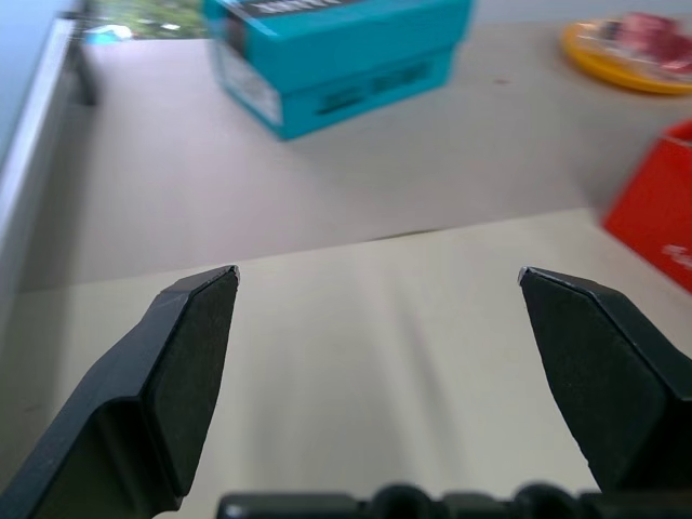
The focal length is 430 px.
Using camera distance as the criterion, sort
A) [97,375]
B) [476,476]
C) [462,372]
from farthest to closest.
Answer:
[462,372] → [476,476] → [97,375]

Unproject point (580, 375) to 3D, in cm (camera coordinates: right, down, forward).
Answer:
(4.4, 2.2, 7.9)

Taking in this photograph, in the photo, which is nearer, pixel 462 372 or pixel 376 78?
pixel 462 372

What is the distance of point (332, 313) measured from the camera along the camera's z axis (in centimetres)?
25.7

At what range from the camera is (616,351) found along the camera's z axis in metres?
0.069

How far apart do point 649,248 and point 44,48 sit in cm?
47.9

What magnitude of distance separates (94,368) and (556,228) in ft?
1.047

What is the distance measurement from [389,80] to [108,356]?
38.7cm

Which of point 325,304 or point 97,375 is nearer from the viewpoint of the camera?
point 97,375

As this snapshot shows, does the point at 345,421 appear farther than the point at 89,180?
No

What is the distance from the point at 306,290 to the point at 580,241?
200mm

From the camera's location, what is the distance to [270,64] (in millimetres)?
328

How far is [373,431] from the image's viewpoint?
0.210 m

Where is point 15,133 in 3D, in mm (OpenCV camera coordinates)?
(-203, -79, 258)

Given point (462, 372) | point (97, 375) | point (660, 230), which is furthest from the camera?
point (660, 230)

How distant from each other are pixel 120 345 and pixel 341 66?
1.104ft

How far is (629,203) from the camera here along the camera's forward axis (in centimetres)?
29.0

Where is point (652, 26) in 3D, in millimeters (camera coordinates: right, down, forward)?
(343, -263, 471)

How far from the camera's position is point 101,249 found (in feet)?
0.933

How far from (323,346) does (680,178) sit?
9.45 inches

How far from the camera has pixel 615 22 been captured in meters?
0.509

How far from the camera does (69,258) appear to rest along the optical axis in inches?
10.91

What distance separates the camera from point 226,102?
416mm
